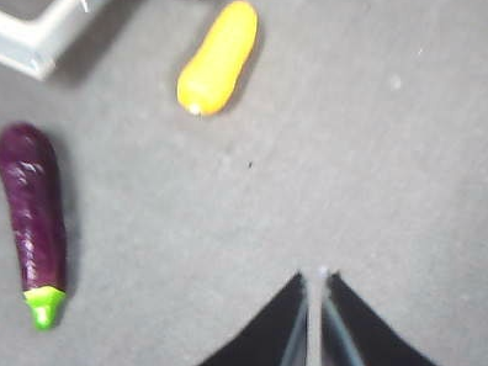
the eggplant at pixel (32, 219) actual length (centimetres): 15.6
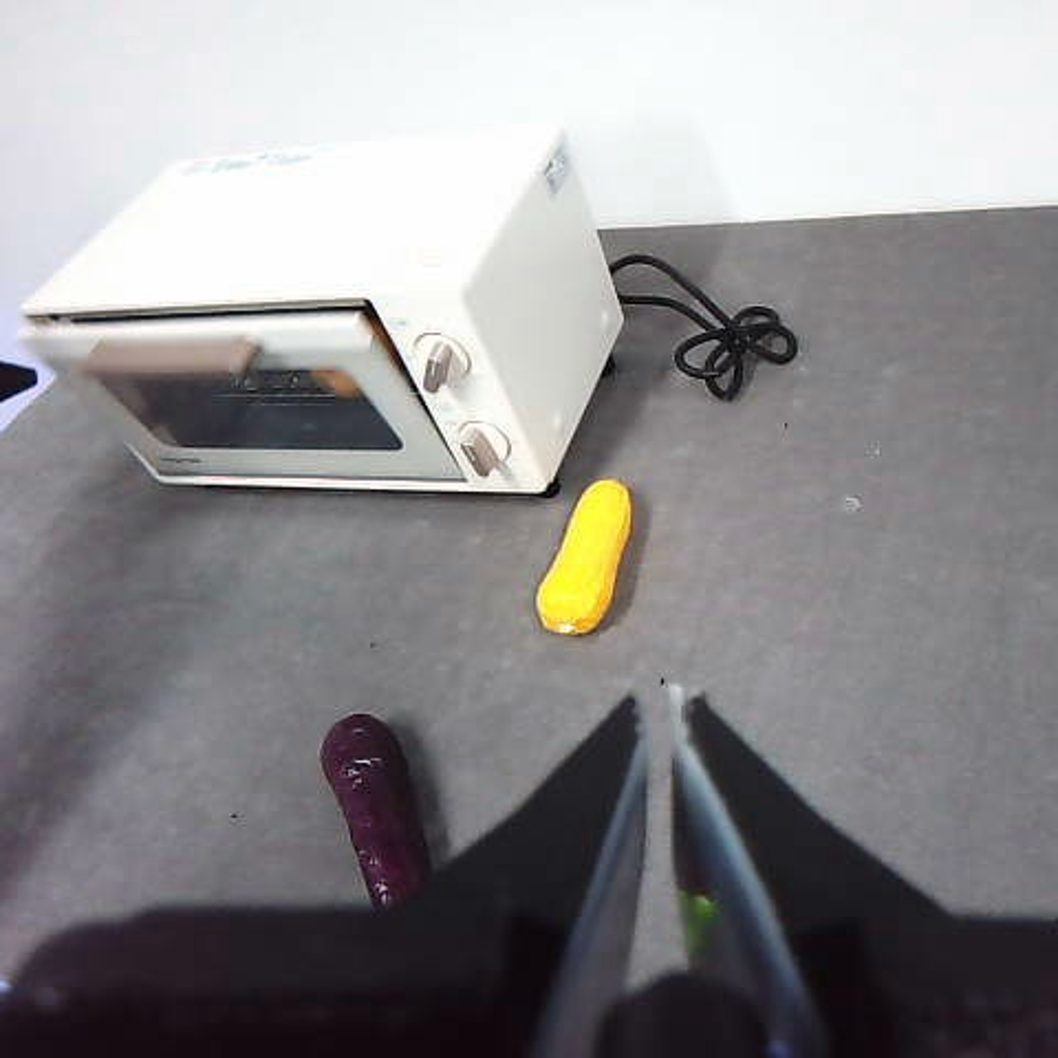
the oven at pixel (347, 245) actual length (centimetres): 42.7
